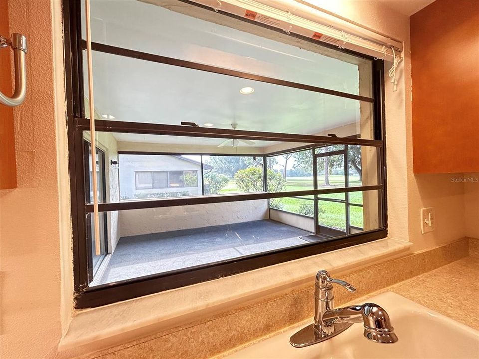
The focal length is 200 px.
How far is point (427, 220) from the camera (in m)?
1.00
